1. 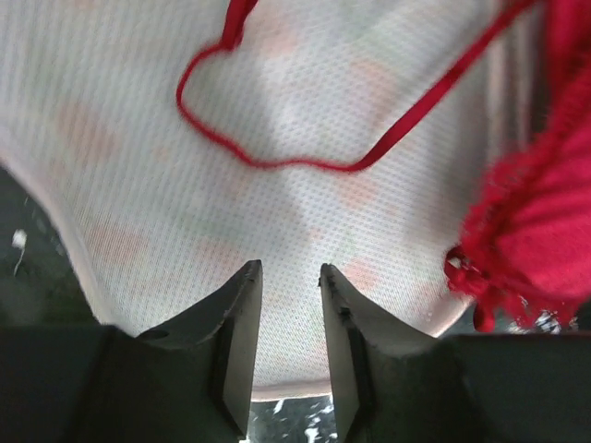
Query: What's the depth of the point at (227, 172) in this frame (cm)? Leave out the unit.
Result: 14.9
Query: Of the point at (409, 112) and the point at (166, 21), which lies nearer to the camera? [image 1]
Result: point at (166, 21)
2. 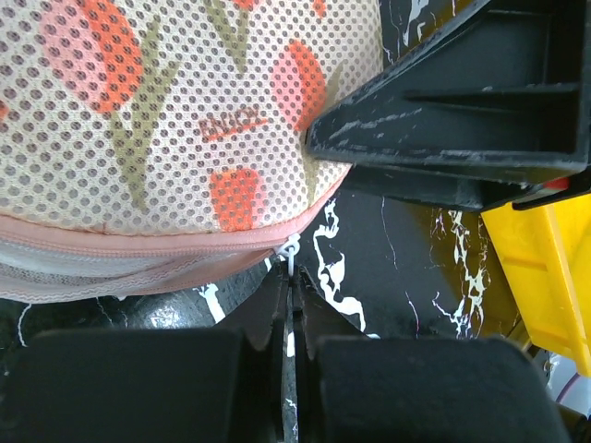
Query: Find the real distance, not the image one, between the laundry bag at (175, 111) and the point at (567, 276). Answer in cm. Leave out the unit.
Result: 33.1
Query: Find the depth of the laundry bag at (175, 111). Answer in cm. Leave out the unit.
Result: 9.9
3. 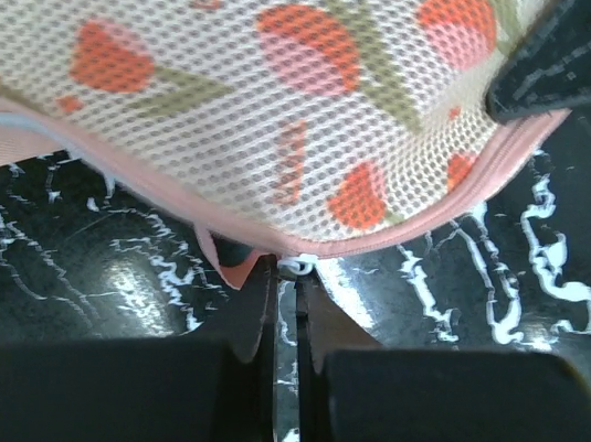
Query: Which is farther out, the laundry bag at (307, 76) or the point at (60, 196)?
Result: point at (60, 196)
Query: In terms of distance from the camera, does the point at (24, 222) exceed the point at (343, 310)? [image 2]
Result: No
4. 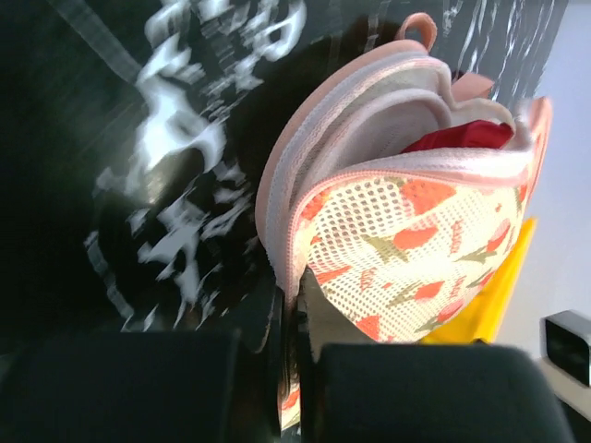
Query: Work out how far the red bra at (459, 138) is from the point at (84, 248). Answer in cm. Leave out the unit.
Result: 13.9
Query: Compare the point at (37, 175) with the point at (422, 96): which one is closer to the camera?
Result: point at (37, 175)
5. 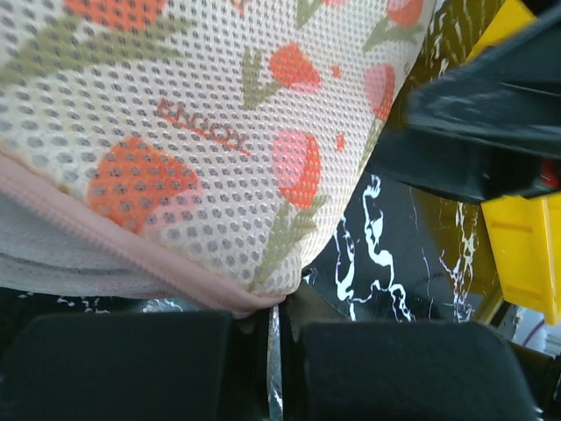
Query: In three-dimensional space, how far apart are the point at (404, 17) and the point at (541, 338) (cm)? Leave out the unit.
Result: 68.0
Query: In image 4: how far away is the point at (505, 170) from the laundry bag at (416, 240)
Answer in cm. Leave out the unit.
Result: 4.4
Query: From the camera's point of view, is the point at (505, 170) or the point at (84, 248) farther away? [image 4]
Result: point at (505, 170)
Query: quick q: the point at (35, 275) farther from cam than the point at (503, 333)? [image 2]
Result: No
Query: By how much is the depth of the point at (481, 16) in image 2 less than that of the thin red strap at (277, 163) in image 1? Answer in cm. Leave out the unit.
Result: 3.5
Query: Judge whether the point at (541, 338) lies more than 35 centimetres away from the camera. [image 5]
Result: Yes
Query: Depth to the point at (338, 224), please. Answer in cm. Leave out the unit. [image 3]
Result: 12.9
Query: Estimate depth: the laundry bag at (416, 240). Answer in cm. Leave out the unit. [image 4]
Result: 14.3
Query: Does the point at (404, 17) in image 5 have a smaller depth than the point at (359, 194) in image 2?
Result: Yes
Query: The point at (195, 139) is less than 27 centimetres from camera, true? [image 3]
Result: Yes
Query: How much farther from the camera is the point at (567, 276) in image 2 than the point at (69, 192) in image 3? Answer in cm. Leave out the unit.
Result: 10.8
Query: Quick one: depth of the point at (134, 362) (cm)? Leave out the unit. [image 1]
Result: 3.9
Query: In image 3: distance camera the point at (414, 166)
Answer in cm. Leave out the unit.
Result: 13.1
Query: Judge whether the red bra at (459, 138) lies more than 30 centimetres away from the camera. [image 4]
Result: No
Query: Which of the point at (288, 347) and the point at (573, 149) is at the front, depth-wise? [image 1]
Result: point at (573, 149)
